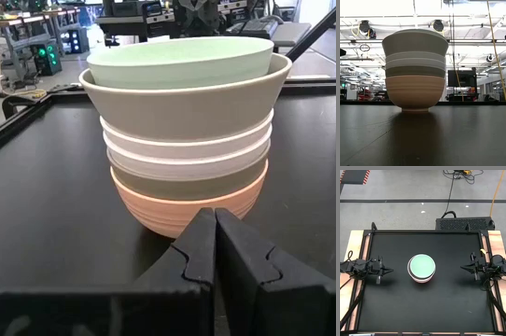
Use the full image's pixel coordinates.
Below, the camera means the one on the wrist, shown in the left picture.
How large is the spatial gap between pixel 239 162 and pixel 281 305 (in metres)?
0.163

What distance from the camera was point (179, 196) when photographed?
0.216 metres

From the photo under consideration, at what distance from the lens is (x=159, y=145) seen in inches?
7.83

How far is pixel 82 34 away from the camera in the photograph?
5.849 meters

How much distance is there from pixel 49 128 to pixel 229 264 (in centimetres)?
60.1

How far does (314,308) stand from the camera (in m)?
0.038

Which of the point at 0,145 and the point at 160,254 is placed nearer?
the point at 160,254

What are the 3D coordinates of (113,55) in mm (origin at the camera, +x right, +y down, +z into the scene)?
(-47, -98, 267)

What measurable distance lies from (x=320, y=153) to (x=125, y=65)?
36.1 centimetres

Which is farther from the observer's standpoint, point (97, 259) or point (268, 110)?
point (97, 259)

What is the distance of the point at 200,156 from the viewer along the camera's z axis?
0.198 m

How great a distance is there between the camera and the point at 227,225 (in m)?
0.088

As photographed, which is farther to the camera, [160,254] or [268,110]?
[160,254]

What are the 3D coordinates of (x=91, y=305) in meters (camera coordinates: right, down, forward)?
(-0.009, 0.016, 0.036)

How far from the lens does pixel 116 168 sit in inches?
9.48

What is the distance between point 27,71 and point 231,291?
5.583 metres

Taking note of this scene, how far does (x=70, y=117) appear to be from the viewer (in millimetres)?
666
